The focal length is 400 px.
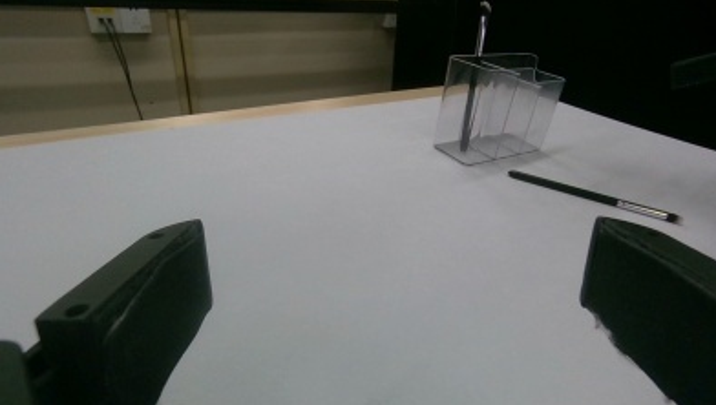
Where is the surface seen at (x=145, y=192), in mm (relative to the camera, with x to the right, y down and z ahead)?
(-173, -8, 321)

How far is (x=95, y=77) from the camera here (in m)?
1.254

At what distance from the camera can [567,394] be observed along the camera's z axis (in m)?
0.196

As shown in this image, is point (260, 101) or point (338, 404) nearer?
point (338, 404)

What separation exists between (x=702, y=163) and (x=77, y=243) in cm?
65.7

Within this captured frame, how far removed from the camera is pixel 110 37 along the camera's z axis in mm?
1230

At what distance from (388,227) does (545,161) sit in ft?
0.809

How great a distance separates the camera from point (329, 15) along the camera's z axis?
1.627 meters

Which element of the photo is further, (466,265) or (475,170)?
(475,170)

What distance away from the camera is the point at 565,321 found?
0.785 feet

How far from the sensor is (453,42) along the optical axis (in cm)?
128.0

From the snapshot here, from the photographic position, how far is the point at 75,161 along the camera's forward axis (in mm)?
355

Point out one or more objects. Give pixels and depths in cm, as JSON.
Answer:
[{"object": "brush", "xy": [590, 196], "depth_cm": 38.0}, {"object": "holder", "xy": [497, 104], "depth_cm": 39.5}, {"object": "wall socket", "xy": [119, 20], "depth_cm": 122.2}]

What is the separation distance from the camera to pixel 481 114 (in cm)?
39.3

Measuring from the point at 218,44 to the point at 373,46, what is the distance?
708 millimetres

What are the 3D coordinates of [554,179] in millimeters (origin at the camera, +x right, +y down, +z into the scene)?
(204, -24, 411)

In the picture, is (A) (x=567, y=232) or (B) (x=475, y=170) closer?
(A) (x=567, y=232)

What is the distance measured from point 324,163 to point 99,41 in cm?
121.3
